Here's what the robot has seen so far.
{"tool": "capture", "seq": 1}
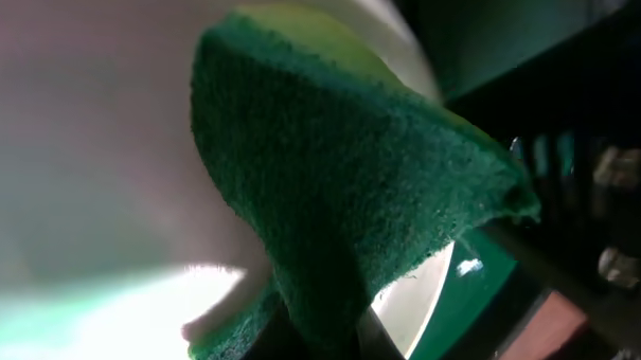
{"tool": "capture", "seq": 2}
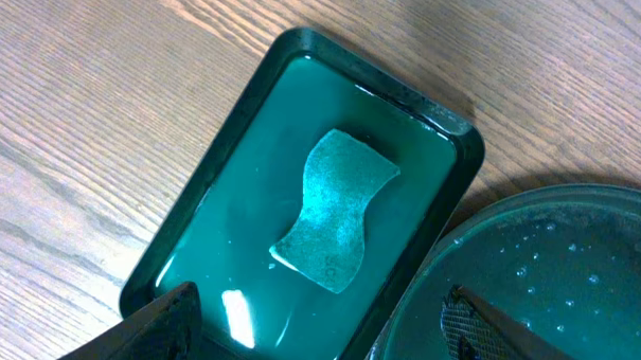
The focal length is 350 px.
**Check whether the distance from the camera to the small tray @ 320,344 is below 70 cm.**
Yes

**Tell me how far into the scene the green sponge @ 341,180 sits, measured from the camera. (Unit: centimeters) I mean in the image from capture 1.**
Approximately 8.2 cm

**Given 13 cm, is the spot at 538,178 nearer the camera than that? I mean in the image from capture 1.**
Yes

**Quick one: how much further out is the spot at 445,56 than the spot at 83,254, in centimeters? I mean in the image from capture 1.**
Approximately 3.1 cm

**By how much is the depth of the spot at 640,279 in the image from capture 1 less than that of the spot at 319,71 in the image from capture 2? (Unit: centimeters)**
24.0 cm

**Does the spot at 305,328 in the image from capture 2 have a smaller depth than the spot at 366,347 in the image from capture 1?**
No

